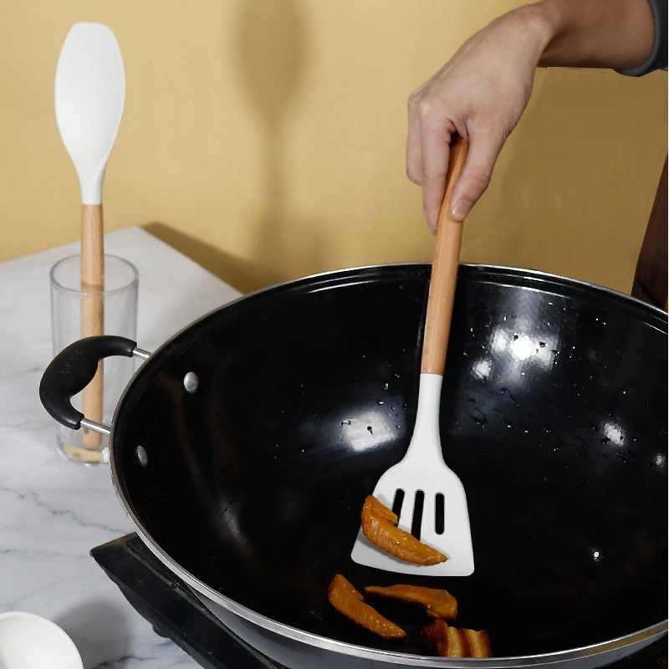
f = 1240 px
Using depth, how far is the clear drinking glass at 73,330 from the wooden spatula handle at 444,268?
approx. 28.7 cm
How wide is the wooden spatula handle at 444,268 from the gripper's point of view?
approx. 1.8 cm
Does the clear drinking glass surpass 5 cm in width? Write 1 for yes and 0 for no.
1
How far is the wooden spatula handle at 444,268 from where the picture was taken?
approx. 91.8 cm
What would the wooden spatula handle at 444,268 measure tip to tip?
approx. 17.6 cm
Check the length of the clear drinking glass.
approx. 16.3 cm
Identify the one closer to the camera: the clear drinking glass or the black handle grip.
the black handle grip
